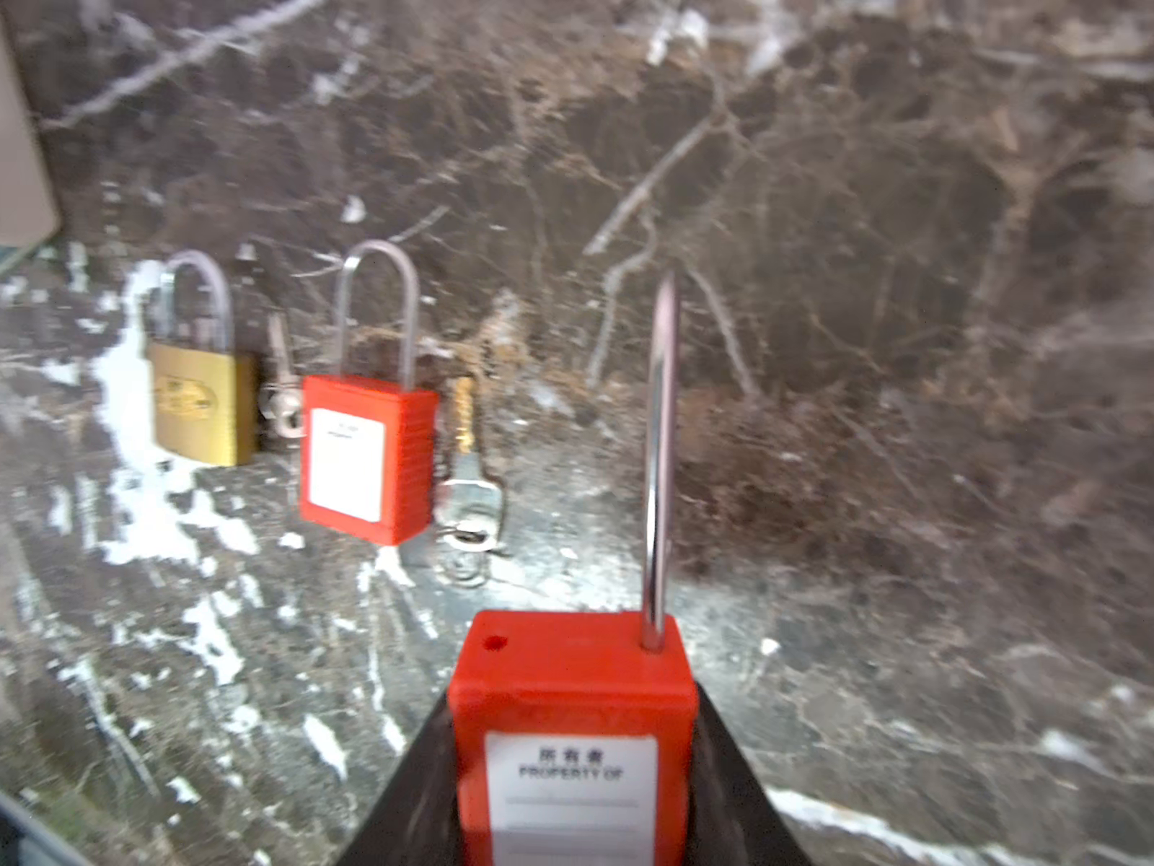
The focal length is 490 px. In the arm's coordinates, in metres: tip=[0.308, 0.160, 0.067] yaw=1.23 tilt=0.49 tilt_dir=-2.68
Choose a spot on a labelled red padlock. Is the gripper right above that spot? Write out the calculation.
Labelled red padlock: pixel (573, 690)
Where the gripper would land: (562, 712)
Gap right in the picture ≈ 0.008 m
Gap up in the picture ≈ 0.017 m
Picture right, in the arm's axes = (cos(yaw), sin(yaw)) = (cos(1.23), sin(1.23)) = (0.334, 0.942)
Picture up, in the arm's axes = (-sin(yaw), cos(yaw)) = (-0.942, 0.334)
Move = gap right × picture right + gap up × picture up = 0.008 × (0.334, 0.942) + 0.017 × (-0.942, 0.334) = (-0.013, 0.013) m
Target = tip + move = (0.308, 0.160) + (-0.013, 0.013) = (0.295, 0.173) m
Distance to move = √((-0.013)² + 0.013²) = 0.018 m
Lined up (within 0.02 m)? 0.018 < 0.02, so yes
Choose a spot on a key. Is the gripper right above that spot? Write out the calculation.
Key: pixel (467, 512)
Where the gripper would land: (562, 712)
Gap right in the picture ≈ -0.055 m
Gap up in the picture ≈ 0.017 m
Picture right, in the arm's axes = (cos(yaw), sin(yaw)) = (cos(1.23), sin(1.23)) = (0.334, 0.942)
Picture up, in the arm's axes = (-sin(yaw), cos(yaw)) = (-0.942, 0.334)
Move = gap right × picture right + gap up × picture up = -0.055 × (0.334, 0.942) + 0.017 × (-0.942, 0.334) = (-0.034, -0.046) m
Target = tip + move = (0.308, 0.160) + (-0.034, -0.046) = (0.274, 0.114) m
Distance to move = √((-0.034)² + (-0.046)²) = 0.057 m
Lined up (within 0.02 m)? 0.057 ≥ 0.02, so no
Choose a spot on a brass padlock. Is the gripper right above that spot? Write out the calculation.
Brass padlock: pixel (203, 380)
Where the gripper would land: (562, 712)
Gap right in the picture ≈ -0.154 m
Gap up in the picture ≈ 0.057 m
Picture right, in the arm's axes = (cos(yaw), sin(yaw)) = (cos(1.23), sin(1.23)) = (0.334, 0.942)
Picture up, in the arm's axes = (-sin(yaw), cos(yaw)) = (-0.942, 0.334)
Move = gap right × picture right + gap up × picture up = -0.154 × (0.334, 0.942) + 0.057 × (-0.942, 0.334) = (-0.105, -0.126) m
Target = tip + move = (0.308, 0.160) + (-0.105, -0.126) = (0.203, 0.034) m
Distance to move = √((-0.105)² + (-0.126)²) = 0.164 m
Lined up (within 0.02 m)? 0.164 ≥ 0.02, so no
